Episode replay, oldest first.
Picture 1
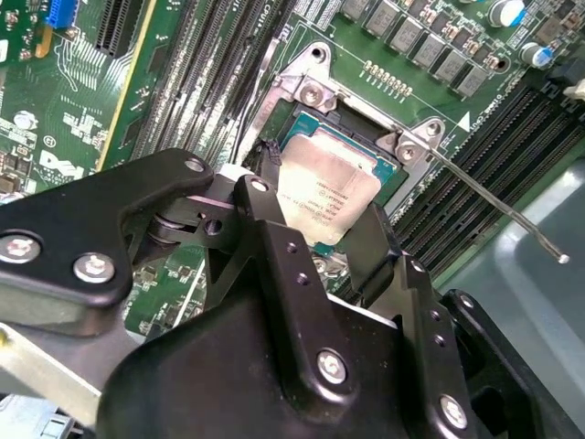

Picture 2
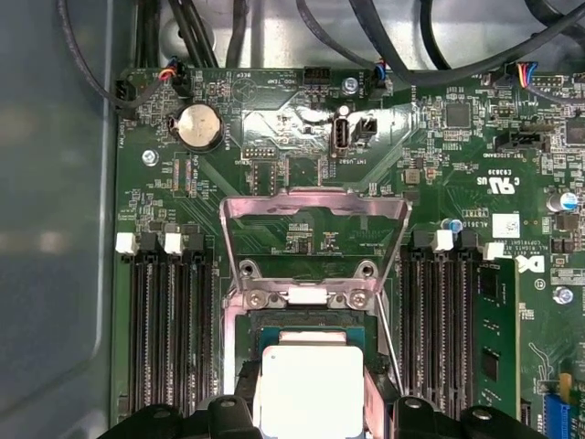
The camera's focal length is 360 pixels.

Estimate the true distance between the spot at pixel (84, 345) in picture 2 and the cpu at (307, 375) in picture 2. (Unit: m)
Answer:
about 0.095 m
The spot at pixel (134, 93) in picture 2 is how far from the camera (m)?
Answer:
about 0.170 m
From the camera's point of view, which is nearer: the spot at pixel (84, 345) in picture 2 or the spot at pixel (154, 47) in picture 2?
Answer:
the spot at pixel (84, 345) in picture 2
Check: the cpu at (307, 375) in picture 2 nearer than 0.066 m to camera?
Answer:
nope
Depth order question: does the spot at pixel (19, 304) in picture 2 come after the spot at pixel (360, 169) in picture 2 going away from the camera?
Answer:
nope
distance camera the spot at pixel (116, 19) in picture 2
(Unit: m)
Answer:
about 0.173 m
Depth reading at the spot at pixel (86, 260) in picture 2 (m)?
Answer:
about 0.152 m
